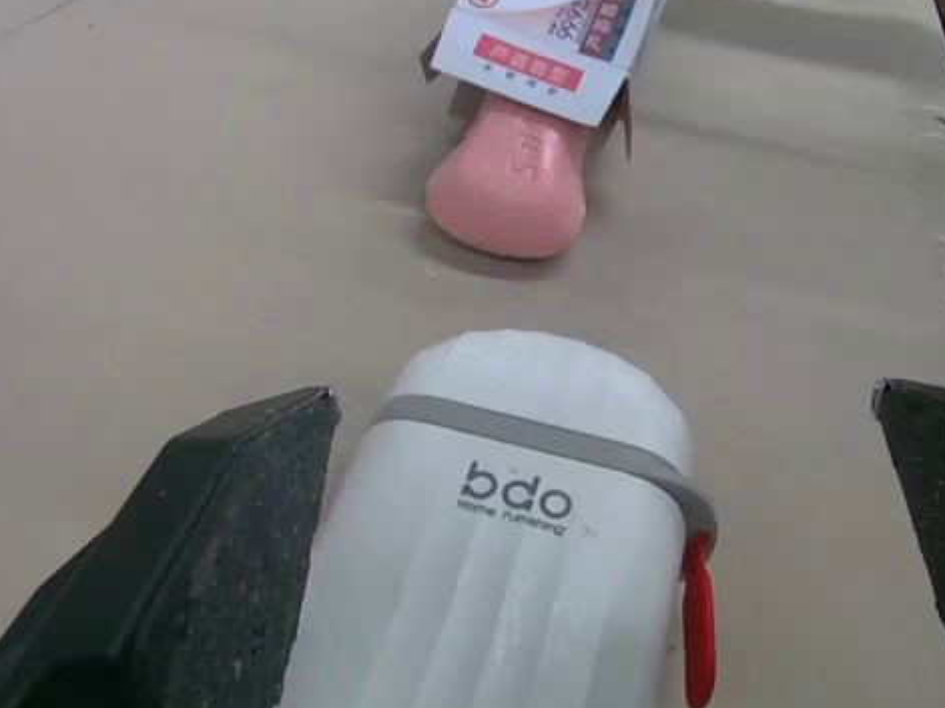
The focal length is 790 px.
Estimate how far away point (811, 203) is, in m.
0.286
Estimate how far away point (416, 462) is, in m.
0.138
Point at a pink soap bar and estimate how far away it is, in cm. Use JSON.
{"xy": [504, 195], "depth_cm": 23.1}
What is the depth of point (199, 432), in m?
0.077
